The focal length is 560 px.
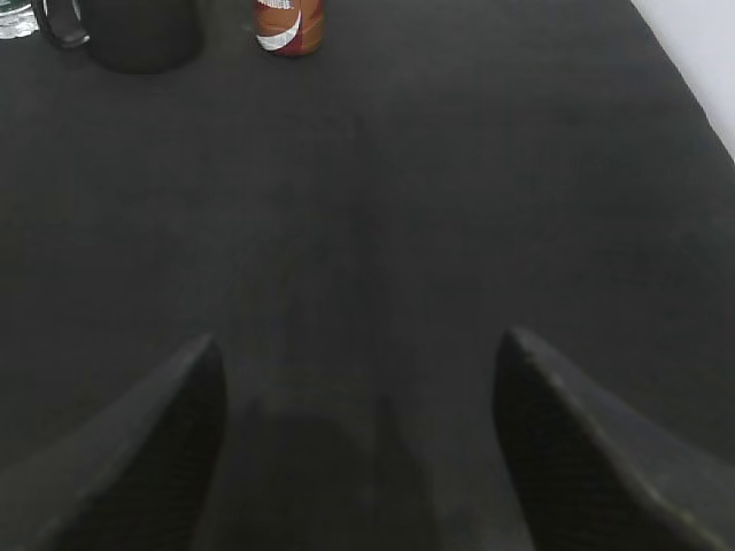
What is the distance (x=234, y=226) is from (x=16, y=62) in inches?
10.04

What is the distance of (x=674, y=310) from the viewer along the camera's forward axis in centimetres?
30.4

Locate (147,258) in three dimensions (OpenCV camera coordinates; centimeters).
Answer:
(-12.7, 0.2, 32.2)

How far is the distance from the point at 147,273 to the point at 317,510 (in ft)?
0.527

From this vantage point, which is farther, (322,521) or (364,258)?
(364,258)

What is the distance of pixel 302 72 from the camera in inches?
17.33

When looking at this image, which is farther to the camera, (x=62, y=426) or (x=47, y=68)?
(x=47, y=68)

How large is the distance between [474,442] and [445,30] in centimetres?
35.7

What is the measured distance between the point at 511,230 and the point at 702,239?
11.2cm

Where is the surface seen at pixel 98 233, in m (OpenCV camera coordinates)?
(-0.160, -0.012, 0.333)

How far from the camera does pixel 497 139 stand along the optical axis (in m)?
0.392

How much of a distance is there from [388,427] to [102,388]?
0.452 ft

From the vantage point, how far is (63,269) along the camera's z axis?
0.317 metres

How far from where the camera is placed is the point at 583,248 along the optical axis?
0.331m

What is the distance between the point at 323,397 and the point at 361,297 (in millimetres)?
61

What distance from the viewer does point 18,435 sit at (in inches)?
10.12

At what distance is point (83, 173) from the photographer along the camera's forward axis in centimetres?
36.5

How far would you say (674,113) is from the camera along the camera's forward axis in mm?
414

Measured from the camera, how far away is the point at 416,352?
28.6 centimetres

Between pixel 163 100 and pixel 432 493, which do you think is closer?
pixel 432 493

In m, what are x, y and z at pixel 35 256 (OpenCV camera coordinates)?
(-0.190, 0.001, 0.322)
